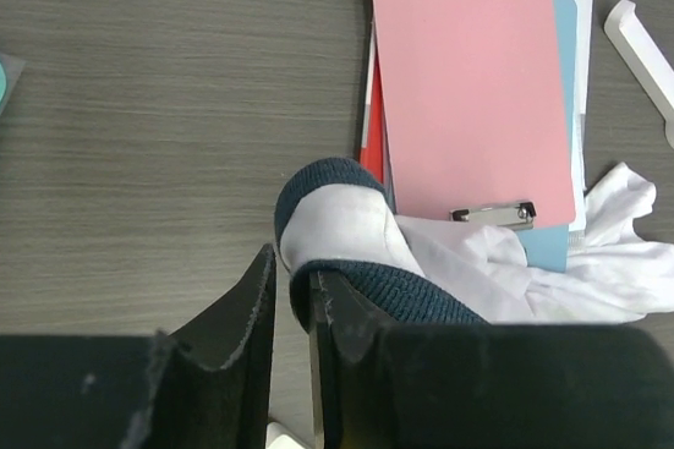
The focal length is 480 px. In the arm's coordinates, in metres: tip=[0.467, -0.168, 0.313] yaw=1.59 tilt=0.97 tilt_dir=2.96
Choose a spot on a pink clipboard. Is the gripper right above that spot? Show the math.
Pink clipboard: pixel (469, 72)
Going straight down, the gripper lands at: (206, 238)
Error right in the image: about 0.256 m
Error up in the image: about 0.165 m
Image right, in the arm's axes = (cos(yaw), sin(yaw)) = (cos(1.59), sin(1.59)) = (-0.019, 1.000)
Image up, in the arm's axes = (-sin(yaw), cos(yaw)) = (-1.000, -0.019)
Move = error right * image right + error up * image up = 0.256 * (-0.019, 1.000) + 0.165 * (-1.000, -0.019) = (-0.170, 0.253) m
Goal = tip + move = (0.467, -0.168) + (-0.170, 0.253) = (0.297, 0.085) m
Distance to move = sqrt((-0.170)^2 + 0.253^2) = 0.305 m
Lined up (within 0.02 m)? 0.305 >= 0.02, so no
